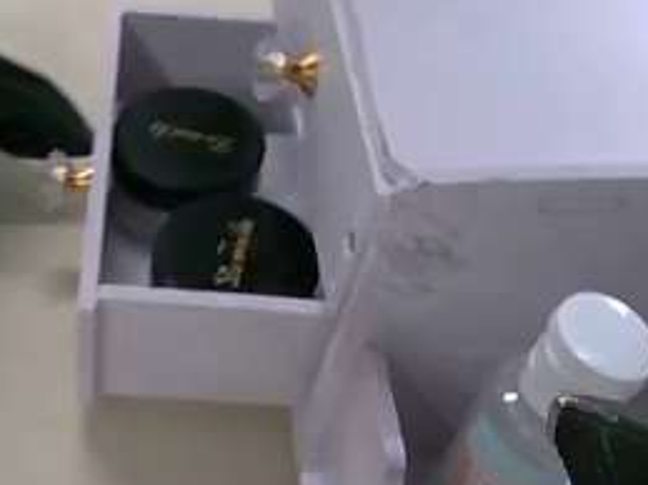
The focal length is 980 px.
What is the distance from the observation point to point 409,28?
0.268 m

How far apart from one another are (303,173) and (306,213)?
13 mm

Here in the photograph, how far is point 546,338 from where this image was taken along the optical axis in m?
0.220

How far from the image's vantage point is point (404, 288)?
0.831 feet

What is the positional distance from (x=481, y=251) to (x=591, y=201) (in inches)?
1.04

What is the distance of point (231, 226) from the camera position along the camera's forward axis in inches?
12.18

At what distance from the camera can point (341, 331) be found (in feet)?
0.877

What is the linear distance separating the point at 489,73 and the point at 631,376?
8.5 cm

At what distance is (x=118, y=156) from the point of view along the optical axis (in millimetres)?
328

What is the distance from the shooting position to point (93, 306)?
270 millimetres

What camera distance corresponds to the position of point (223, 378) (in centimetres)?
29.9

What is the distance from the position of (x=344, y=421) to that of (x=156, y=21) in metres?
0.171

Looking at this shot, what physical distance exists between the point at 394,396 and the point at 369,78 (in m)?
0.086

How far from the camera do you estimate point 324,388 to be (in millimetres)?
283

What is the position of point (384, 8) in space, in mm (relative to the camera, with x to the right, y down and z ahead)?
(14, -61, 273)

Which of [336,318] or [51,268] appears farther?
[51,268]

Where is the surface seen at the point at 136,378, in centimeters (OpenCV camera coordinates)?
(-5.7, 4.2, 29.7)

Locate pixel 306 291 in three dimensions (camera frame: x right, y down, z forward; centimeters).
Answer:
(-0.6, 1.5, 29.8)

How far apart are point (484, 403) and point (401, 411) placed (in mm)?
44
